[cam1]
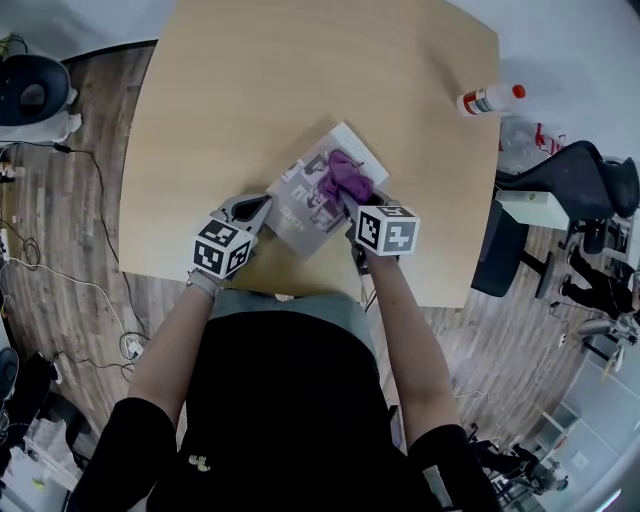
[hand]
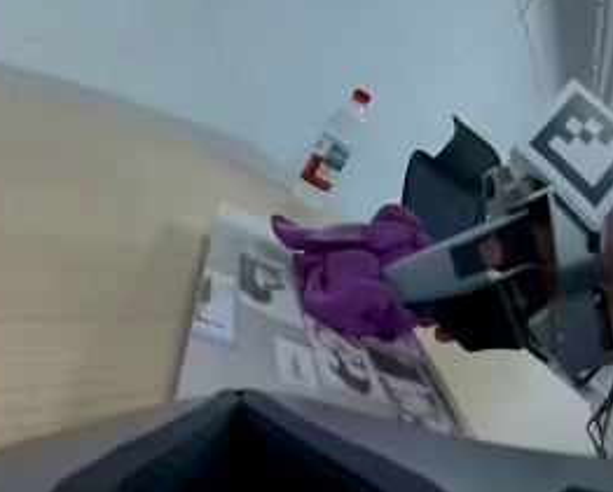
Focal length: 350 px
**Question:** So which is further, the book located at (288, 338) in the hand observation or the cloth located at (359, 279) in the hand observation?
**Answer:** The cloth

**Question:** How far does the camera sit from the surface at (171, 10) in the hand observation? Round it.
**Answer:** 68 cm

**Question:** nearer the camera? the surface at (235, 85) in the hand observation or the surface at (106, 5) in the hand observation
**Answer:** The surface at (106, 5) in the hand observation

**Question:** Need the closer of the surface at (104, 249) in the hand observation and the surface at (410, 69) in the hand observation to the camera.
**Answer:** The surface at (104, 249) in the hand observation

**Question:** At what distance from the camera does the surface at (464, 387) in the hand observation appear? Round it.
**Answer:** 34 cm

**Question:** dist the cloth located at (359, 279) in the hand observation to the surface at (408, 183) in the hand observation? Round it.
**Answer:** 90 cm

